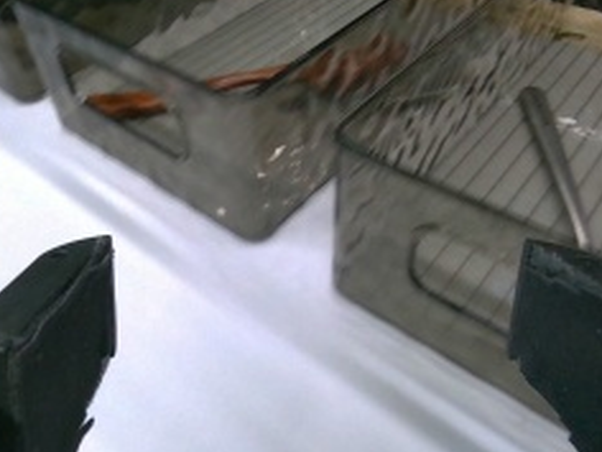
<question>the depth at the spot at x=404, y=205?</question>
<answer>16.8 centimeters</answer>
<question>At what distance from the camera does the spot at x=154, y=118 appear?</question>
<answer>30.3 centimeters</answer>
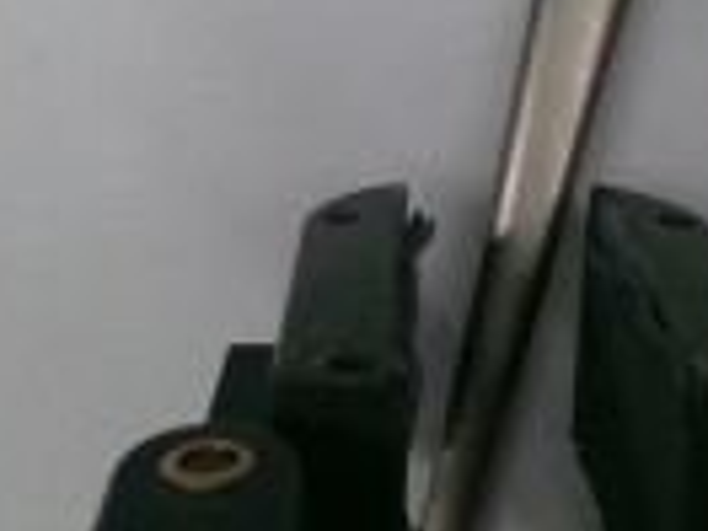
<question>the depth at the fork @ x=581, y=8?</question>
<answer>10.7 centimeters</answer>
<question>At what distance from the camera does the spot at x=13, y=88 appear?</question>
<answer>11.5 centimeters</answer>
